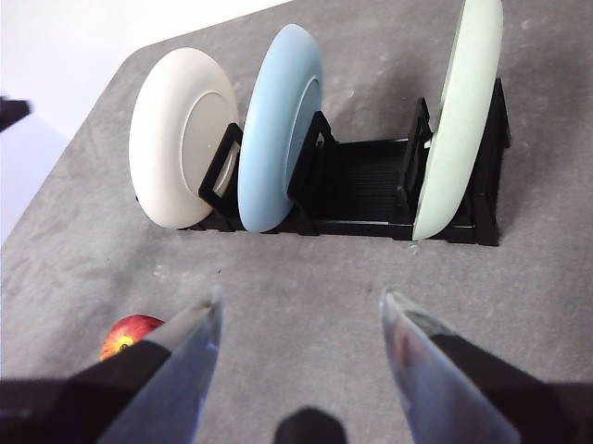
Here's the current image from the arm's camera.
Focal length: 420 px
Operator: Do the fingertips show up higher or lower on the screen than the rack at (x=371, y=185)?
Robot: lower
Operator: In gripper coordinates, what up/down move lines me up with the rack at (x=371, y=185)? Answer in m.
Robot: 0.054 m down
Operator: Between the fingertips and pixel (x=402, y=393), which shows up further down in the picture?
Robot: pixel (x=402, y=393)
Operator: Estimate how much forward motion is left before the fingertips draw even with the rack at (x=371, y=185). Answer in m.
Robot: 0.318 m
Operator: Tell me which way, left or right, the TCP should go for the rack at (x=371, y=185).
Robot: right
